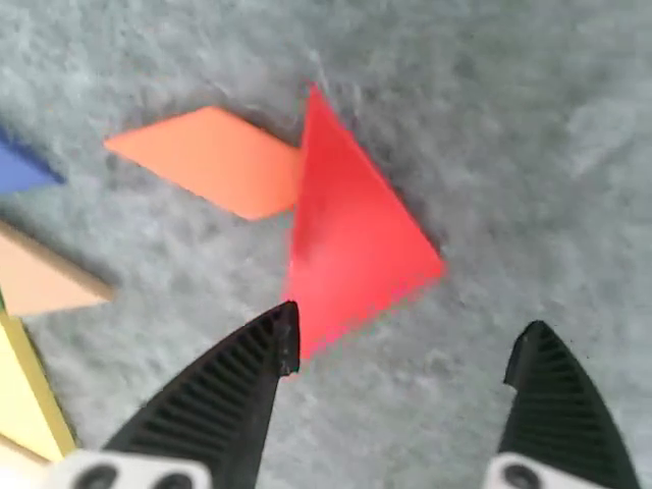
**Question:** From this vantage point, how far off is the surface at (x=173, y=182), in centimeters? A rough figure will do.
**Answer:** It's about 15 cm away.

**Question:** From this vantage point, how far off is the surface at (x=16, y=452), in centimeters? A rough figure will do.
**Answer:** It's about 17 cm away.

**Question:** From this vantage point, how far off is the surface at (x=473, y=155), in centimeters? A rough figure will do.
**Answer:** It's about 14 cm away.

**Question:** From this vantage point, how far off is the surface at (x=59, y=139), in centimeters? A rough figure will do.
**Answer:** It's about 14 cm away.

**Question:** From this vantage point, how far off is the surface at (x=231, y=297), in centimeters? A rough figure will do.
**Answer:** It's about 16 cm away.

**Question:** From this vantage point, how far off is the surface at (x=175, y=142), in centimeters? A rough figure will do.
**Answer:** It's about 14 cm away.

